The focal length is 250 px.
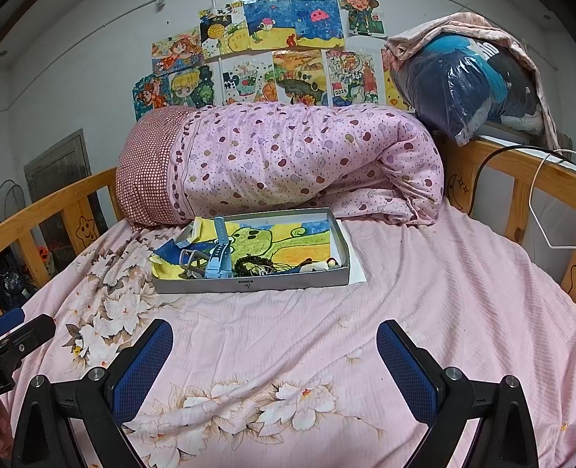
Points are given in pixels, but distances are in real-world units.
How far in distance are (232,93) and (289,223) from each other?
3.073 feet

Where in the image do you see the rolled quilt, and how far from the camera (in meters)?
(299, 161), 0.522 meters

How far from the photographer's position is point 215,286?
38.2cm

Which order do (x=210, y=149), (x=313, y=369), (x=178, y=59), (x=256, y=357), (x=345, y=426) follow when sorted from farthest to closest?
(x=178, y=59)
(x=210, y=149)
(x=256, y=357)
(x=313, y=369)
(x=345, y=426)

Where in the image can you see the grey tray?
(340, 241)

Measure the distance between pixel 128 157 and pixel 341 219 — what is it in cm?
66.8

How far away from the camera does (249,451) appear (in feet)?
0.516

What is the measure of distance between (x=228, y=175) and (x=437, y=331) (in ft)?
1.693

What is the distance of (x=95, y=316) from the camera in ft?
1.075

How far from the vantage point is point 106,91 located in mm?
1012

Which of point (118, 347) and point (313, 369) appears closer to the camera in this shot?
point (313, 369)

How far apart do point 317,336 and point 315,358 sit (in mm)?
34

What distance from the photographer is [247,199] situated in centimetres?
58.1

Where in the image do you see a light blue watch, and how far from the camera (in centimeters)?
(217, 259), 38.9 centimeters

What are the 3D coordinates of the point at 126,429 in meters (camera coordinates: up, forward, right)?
(-0.209, 0.156, -0.173)

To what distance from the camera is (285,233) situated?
55.3 centimetres

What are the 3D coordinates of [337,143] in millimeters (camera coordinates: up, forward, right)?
(195, 496, 109)

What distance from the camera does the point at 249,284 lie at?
1.238 feet

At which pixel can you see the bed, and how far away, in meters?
(418, 293), 0.317 meters

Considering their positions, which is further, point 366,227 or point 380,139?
point 366,227

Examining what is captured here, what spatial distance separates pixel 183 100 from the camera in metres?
1.108
